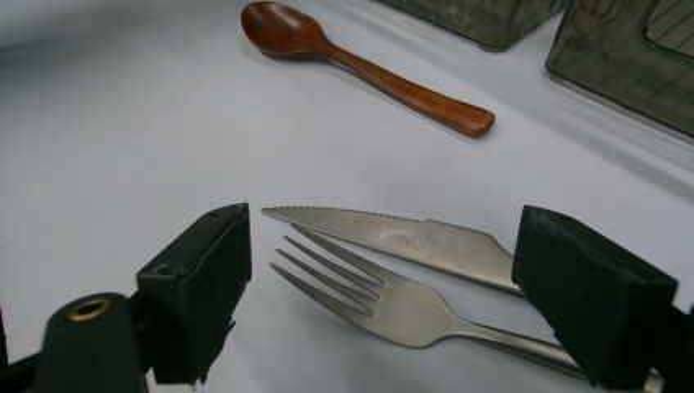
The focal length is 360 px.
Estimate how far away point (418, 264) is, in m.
0.134
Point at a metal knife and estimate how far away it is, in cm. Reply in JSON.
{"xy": [454, 249], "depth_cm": 13.5}
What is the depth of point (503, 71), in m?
0.194
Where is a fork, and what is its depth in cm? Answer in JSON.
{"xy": [403, 311], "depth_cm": 12.4}
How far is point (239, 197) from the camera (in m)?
0.167
